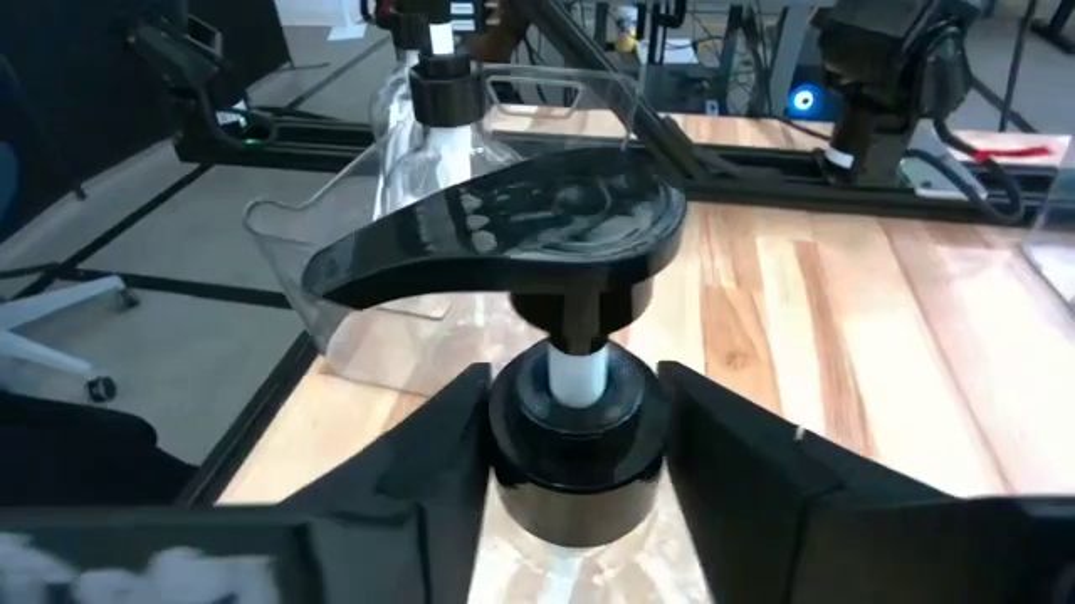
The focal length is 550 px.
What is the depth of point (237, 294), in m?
1.654
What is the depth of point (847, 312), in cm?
34.7
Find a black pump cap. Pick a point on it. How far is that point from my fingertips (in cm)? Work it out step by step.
Where the fingertips would meet: at (588, 395), depth ~ 10.9 cm
Black pump cap: at (445, 81), depth ~ 21.4 cm
Forward = object depth - fingertip depth = 21.4 - 10.9 = 10.5 cm
Right of the fingertips ~ -4.6 cm
Down from the fingertips ~ -10.5 cm
Distance = sqrt(forward**2 + right**2 + down**2) = sqrt(10.5**2 + (-4.6)**2 + (-10.5)**2) = 15.5 cm
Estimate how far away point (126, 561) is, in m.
0.033
